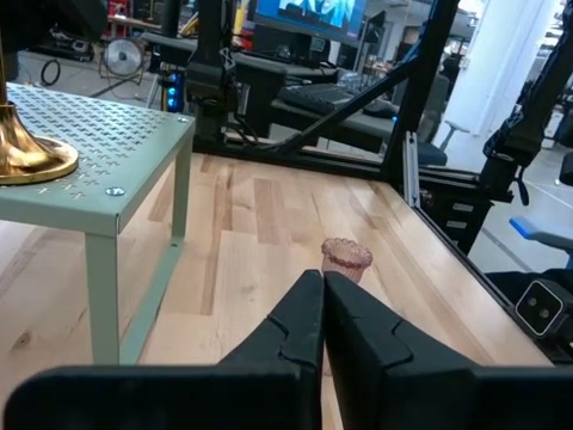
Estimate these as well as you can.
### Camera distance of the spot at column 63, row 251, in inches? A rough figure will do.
14 inches

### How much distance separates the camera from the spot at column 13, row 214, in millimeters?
171 millimeters

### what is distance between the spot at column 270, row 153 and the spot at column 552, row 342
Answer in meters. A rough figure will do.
0.50 meters

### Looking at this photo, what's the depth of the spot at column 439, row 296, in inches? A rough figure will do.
16 inches

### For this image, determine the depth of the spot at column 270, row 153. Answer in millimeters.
699 millimeters

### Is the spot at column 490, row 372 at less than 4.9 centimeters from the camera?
Yes

